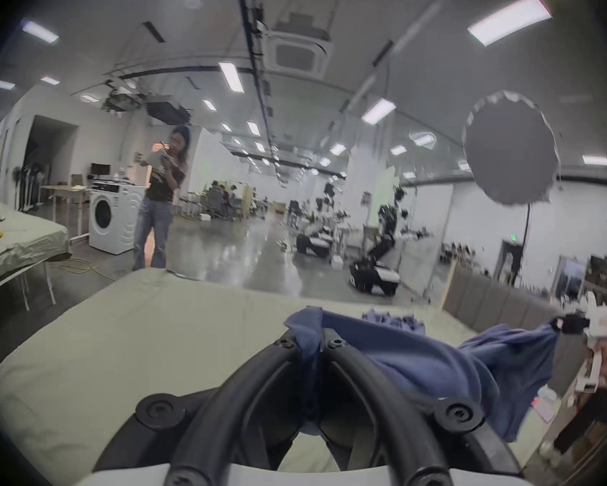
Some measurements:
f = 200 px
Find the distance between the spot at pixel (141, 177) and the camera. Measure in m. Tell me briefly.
The distance from the camera to the spot at pixel (141, 177) is 5.75 metres.
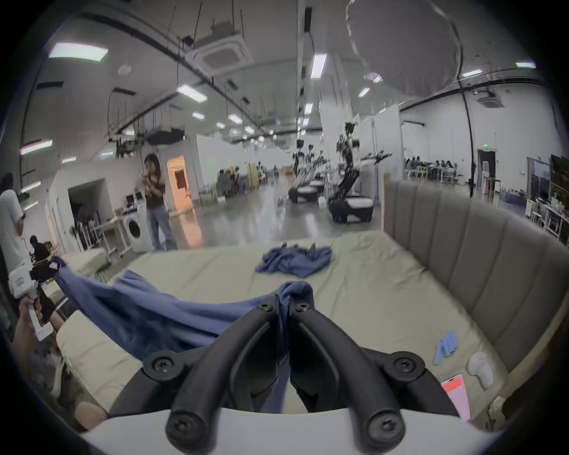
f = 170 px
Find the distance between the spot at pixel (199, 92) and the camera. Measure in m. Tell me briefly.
The distance from the camera to the spot at pixel (199, 92) is 3.18 metres.
